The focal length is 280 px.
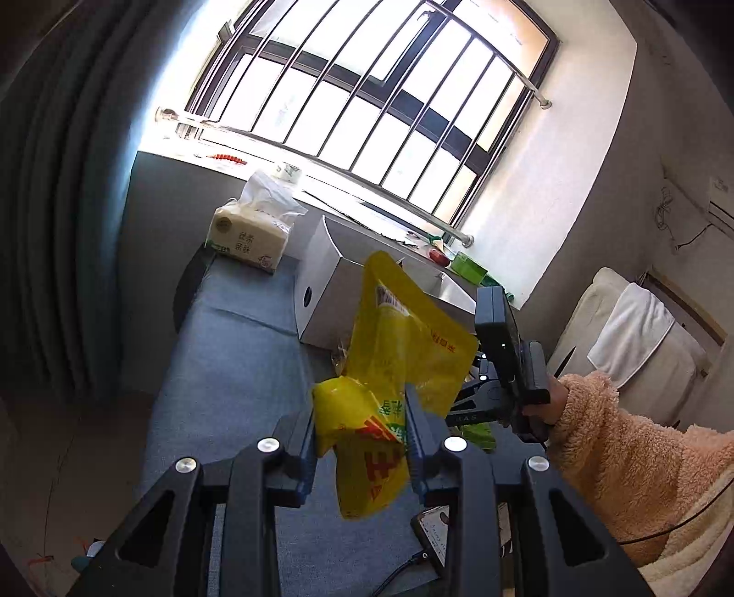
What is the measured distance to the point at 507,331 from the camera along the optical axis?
0.213m

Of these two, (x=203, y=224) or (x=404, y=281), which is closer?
(x=404, y=281)

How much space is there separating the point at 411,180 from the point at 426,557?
1102 mm

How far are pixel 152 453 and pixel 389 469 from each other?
0.562ft

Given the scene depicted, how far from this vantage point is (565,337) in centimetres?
79.9

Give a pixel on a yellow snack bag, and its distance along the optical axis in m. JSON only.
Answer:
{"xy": [395, 349], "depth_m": 0.110}

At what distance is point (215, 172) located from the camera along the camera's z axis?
433mm

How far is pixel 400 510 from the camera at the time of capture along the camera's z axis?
8.01 inches

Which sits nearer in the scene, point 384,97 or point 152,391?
point 152,391

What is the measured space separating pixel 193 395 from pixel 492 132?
142.6cm

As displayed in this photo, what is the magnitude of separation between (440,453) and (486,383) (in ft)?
0.751

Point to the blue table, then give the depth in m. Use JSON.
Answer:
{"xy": [239, 368], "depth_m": 0.258}

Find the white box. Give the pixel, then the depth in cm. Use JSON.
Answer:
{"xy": [328, 299], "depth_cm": 32.5}

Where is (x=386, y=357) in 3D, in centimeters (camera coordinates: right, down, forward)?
(0.9, 1.5, 10.9)

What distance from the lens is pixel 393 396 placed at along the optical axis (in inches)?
4.01

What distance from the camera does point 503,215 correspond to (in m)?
1.020

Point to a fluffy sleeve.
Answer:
(633, 455)

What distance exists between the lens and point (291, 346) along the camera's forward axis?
0.329 m

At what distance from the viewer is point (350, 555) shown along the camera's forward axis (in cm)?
15.0

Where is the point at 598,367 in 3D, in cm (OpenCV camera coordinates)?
(67.0, 14.0, 58.1)

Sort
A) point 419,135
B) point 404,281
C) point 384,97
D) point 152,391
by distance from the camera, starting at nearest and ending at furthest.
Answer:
point 404,281, point 152,391, point 384,97, point 419,135

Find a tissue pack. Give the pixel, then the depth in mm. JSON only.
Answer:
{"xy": [250, 234], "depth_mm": 419}
